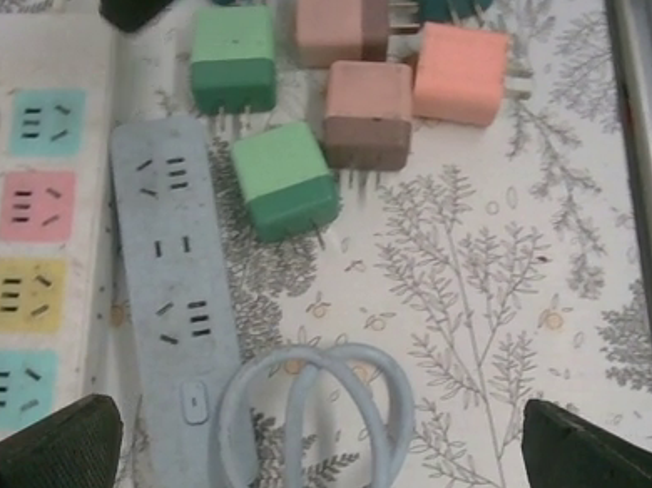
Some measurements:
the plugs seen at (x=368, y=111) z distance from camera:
30.6 cm
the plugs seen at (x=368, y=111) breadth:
4.1 cm
